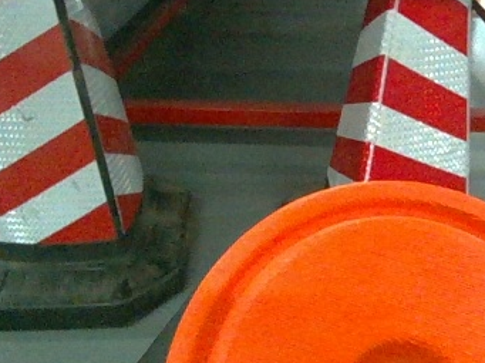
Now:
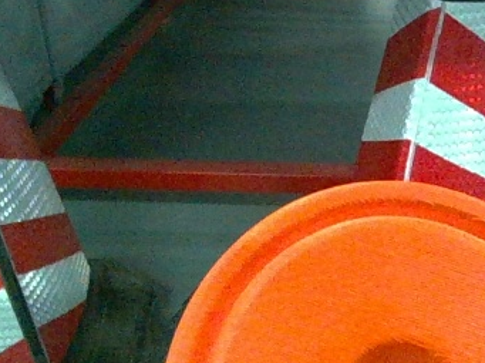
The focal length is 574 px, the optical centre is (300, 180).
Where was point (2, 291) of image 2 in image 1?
[93, 163]
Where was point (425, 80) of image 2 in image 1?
[394, 10]
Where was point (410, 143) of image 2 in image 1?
[383, 59]
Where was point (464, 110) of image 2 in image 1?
[422, 32]
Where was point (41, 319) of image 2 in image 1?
[118, 190]
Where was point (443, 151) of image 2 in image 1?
[407, 63]
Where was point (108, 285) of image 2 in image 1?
[156, 188]
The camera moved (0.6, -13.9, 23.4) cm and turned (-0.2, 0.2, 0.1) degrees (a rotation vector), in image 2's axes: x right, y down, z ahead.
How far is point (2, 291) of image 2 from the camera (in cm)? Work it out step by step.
Match in image 1: (93, 163)
Lens distortion: small
Corrected for the turn = (93, 163) rotated by (0.2, -0.2, -0.1) degrees = (91, 161)
Parallax in y = 161 - 291 = -130 px
Pixels from centre = 161 - 180 = -19 px
Depth = (focal length * move down - pixels from centre * move ahead) / parallax = (574 * (-13.9) - (-19) * 23.4) / (-130) = (-7978.6 - (-444.6)) / (-130) = -7534 / (-130) = 58.0 cm
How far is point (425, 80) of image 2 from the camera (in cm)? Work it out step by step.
Match in image 1: (394, 10)
Lens distortion: small
Corrected for the turn = (394, 10) rotated by (0.2, -0.2, -0.1) degrees = (392, 8)
Parallax in y = 8 - 80 = -72 px
Pixels from centre = 8 - 180 = -172 px
Depth = (focal length * move down - pixels from centre * move ahead) / parallax = (574 * (-13.9) - (-172) * 23.4) / (-72) = (-7978.6 - (-4024.8)) / (-72) = -3953.8 / (-72) = 54.9 cm
